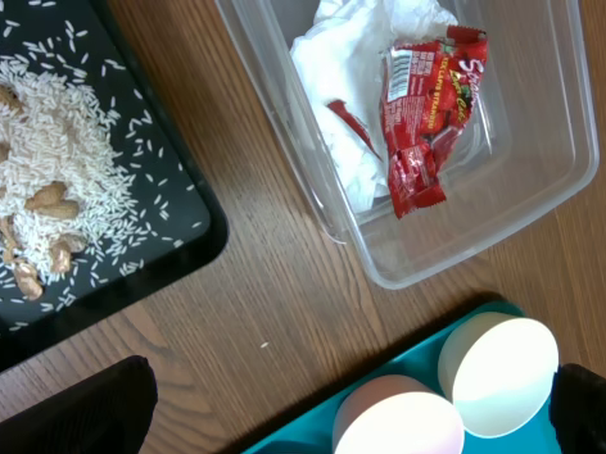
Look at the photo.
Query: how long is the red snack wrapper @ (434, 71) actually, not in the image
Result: approximately 4.6 in
